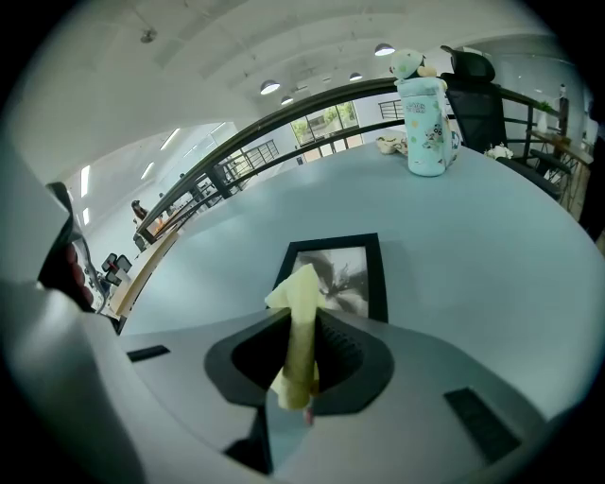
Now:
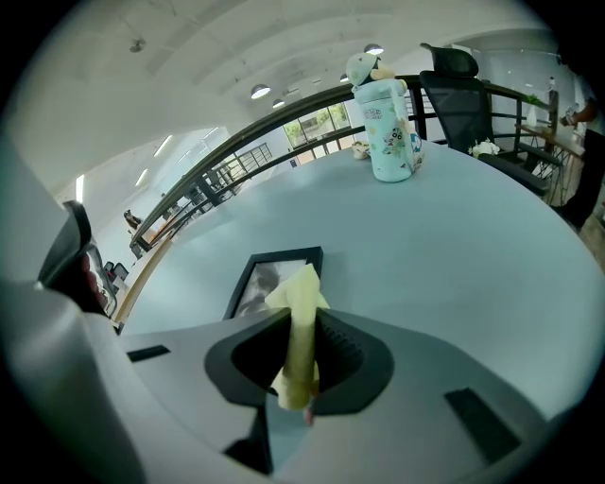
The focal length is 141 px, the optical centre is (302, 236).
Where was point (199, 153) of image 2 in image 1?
[206, 148]
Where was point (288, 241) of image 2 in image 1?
[331, 229]
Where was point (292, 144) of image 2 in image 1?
[299, 141]
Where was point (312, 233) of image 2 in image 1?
[358, 220]
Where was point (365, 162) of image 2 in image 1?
[394, 156]
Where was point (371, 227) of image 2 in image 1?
[420, 216]
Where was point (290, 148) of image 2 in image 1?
[297, 146]
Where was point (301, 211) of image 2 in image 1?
[337, 199]
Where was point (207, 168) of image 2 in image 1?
[219, 159]
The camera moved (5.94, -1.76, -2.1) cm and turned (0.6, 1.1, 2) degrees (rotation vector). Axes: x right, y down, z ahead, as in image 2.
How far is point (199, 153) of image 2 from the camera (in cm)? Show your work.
Match in image 1: (206, 148)
Lens distortion: too large to triangulate
Depth ≈ 380.9 cm
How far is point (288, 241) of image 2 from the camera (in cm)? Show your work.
Match in image 1: (331, 229)
Lens distortion: small
Corrected for the turn = (331, 229) rotated by (-0.6, -1.1, -2) degrees = (328, 230)
Parallax in x = 328 − 288 = 40 px
Pixels from centre = 328 − 302 = 26 px
Depth = (focal length × move right − pixels from centre × move ahead) / parallax = (141 × 5.94 − 26 × (-2.1)) / 40 = (837.54 − (-54.6)) / 40 = 892.14 / 40 = 22.3 cm
